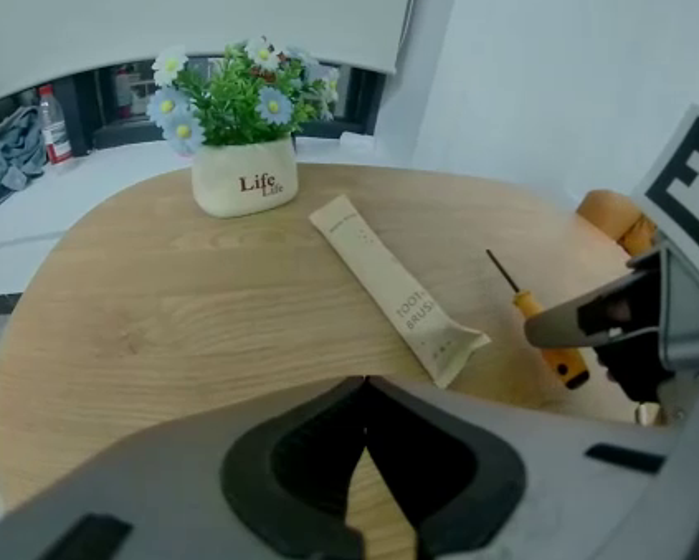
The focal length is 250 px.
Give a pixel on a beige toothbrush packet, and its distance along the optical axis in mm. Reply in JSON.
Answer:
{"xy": [399, 289], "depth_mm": 186}

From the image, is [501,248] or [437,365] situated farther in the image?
[501,248]

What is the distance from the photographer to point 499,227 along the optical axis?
0.34 metres

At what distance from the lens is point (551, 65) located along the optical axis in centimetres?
44.2

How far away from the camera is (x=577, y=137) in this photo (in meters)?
0.67

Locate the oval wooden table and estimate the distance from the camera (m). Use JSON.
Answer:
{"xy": [159, 322], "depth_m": 0.156}

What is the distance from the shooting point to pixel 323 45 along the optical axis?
426 millimetres

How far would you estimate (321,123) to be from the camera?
70.4 centimetres

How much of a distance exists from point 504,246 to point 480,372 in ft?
0.68

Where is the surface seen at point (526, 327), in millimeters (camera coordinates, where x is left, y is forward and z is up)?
(-133, 165, -40)

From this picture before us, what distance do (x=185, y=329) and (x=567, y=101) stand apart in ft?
3.71

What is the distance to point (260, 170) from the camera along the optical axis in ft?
0.77

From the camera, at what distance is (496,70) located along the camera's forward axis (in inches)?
17.28

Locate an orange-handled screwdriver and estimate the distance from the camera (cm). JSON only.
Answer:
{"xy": [561, 359], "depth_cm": 14.2}

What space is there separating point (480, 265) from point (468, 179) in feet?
1.04

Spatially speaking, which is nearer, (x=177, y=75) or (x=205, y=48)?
(x=177, y=75)

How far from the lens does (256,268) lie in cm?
20.8

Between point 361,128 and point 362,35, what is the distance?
0.32m

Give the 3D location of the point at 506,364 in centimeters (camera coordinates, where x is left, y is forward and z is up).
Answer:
(-12.2, 17.4, -6.9)

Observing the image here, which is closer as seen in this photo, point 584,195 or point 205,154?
point 205,154
